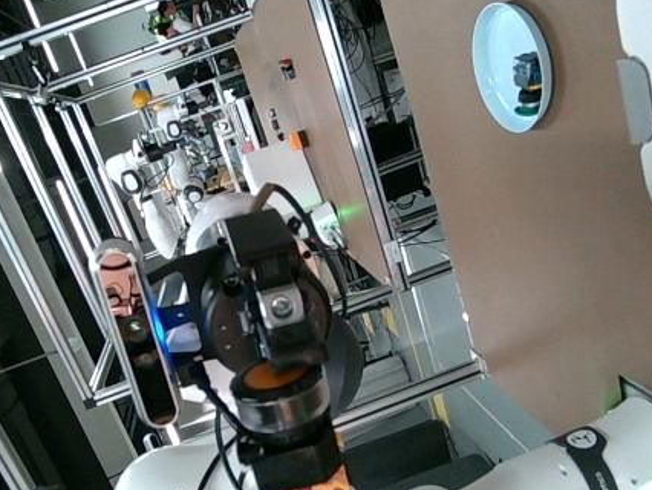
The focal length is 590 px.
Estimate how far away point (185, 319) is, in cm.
37.6
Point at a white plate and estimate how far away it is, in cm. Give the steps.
Position in the image: (508, 32)
Edge pixels: (512, 5), (512, 130)
Span in pixels = 130 - 5 = 125 px
Physical span ~ 18.2 cm
Depth = focal length * physical span / span in pixels = 590 * 18.2 / 125 = 85.9 cm
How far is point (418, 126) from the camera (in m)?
1.334
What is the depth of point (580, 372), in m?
1.007
